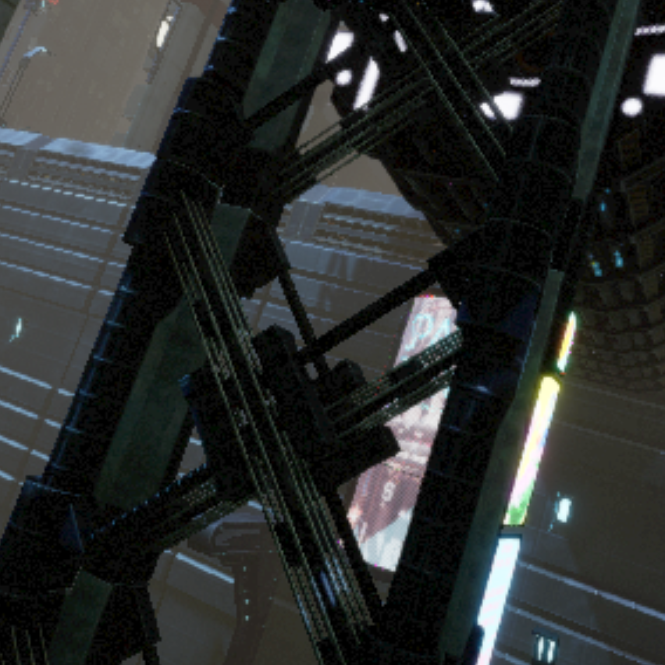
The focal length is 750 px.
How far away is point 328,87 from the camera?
3747cm

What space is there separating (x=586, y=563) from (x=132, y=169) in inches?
715

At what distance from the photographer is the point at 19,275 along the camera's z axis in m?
25.3

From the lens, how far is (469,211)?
772 cm

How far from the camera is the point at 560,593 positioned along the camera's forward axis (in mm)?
16111

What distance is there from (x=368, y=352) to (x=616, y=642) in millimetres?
8513

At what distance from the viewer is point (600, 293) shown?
9319 mm

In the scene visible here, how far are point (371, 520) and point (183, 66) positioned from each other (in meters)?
20.0

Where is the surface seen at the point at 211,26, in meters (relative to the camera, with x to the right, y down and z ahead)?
(-4.86, -12.64, 30.24)

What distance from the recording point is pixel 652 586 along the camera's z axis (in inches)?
613

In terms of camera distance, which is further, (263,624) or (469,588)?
(263,624)

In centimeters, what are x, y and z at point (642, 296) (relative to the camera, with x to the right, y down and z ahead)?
(408, -50, 951)

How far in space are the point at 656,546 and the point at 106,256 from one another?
57.7 feet

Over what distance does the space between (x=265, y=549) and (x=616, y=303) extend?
37.0ft

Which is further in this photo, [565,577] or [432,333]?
[432,333]

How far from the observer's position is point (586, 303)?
10.00m

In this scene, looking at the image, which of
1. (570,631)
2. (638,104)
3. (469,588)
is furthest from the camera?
(570,631)

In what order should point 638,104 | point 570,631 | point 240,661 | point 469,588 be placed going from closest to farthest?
1. point 469,588
2. point 638,104
3. point 570,631
4. point 240,661

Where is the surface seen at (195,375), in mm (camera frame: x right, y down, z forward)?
(-854, 252, 4906)

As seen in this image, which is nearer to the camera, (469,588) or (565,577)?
(469,588)

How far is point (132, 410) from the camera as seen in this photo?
18.1ft

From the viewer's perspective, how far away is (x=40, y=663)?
16.8 feet

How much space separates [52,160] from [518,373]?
25637mm
